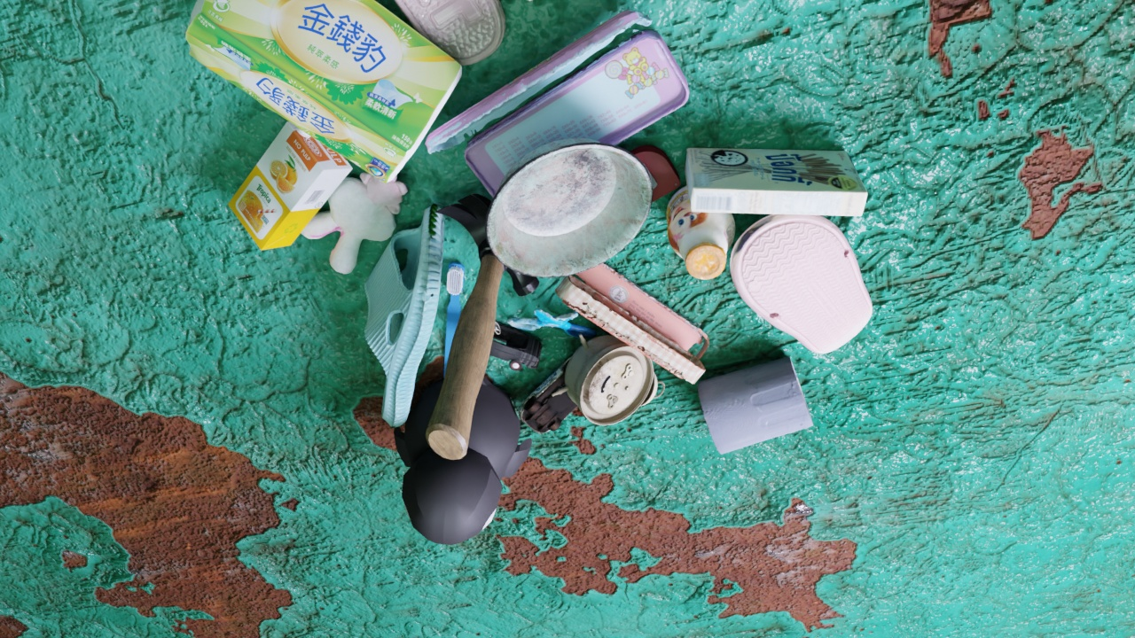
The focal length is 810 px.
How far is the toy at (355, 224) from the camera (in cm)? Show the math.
Endpoints: (407, 187), (330, 264)
Actual size ≈ 10.7 cm
Size in the image = √((407 − 330)² + (264 − 187)²) = 109 px
Distance from the camera = focal length × actual size / size in the image = 810 × 10.7 / 109 = 79.5 cm
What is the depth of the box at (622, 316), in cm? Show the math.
Endpoints: (565, 277), (705, 370)
Actual size ≈ 17.3 cm
Size in the image = √((705 − 565)² + (370 − 277)²) = 168 px
Distance from the camera = focal length × actual size / size in the image = 810 × 17.3 / 168 = 83.4 cm
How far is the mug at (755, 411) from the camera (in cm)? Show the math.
Endpoints: (704, 419), (801, 390)
Actual size ≈ 11.2 cm
Size in the image = √((801 − 704)² + (419 − 390)²) = 101 px
Distance from the camera = focal length × actual size / size in the image = 810 × 11.2 / 101 = 89.8 cm
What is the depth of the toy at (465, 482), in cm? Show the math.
Endpoints: (440, 380), (440, 543)
Actual size ≈ 17.9 cm
Size in the image = 543 − 380 = 163 px
Distance from the camera = focal length × actual size / size in the image = 810 × 17.9 / 163 = 89.0 cm
